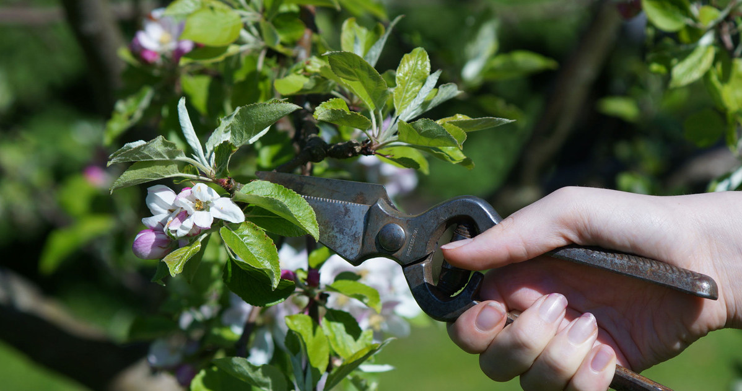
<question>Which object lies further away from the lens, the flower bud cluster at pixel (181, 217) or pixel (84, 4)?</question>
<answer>pixel (84, 4)</answer>
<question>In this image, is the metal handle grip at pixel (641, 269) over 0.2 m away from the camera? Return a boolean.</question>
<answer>true</answer>
